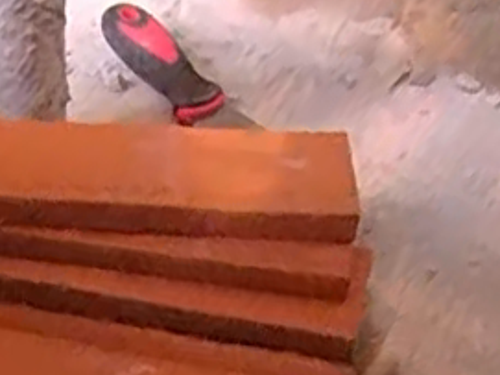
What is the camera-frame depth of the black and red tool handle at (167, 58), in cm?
69.4
